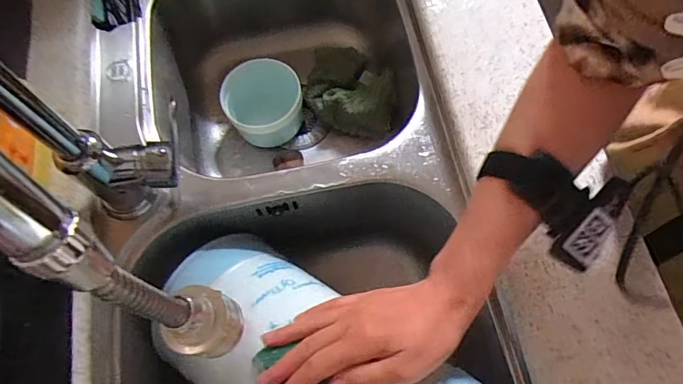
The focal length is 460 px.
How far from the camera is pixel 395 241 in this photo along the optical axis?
0.610 metres

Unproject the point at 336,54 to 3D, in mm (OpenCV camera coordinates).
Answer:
(-8, -211, 713)

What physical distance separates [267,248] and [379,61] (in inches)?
14.81

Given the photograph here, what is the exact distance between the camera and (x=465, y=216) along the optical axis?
35.7cm

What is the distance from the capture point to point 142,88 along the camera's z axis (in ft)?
1.669

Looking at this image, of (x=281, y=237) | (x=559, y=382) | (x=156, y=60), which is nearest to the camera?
(x=559, y=382)

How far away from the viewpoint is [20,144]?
379mm

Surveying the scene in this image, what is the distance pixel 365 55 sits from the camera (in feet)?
2.366

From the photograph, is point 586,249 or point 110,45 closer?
point 586,249

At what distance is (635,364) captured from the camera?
36.6 cm

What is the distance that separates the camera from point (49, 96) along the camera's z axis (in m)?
0.459

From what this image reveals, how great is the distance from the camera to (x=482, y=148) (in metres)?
0.440

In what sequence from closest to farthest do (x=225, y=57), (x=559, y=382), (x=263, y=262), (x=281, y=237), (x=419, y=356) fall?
(x=419, y=356) → (x=559, y=382) → (x=263, y=262) → (x=281, y=237) → (x=225, y=57)

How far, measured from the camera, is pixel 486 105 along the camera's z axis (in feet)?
1.499

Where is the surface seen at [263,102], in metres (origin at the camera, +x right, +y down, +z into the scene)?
(-0.106, -0.122, 0.631)

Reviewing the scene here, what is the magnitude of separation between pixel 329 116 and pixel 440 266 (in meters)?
0.333

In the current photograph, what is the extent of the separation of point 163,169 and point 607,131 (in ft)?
1.165

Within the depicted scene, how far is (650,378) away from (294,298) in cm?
29.7

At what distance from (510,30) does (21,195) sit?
47.2 centimetres

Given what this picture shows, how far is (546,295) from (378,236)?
254 mm

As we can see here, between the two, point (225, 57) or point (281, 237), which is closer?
point (281, 237)

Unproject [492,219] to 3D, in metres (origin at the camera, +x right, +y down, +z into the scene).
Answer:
(0.108, 0.020, 0.333)

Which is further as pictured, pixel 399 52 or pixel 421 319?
pixel 399 52
